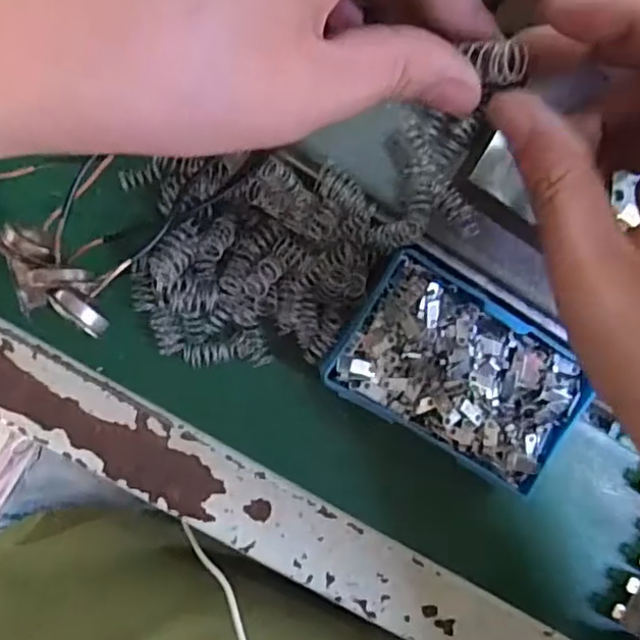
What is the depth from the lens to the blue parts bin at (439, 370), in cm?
30.7
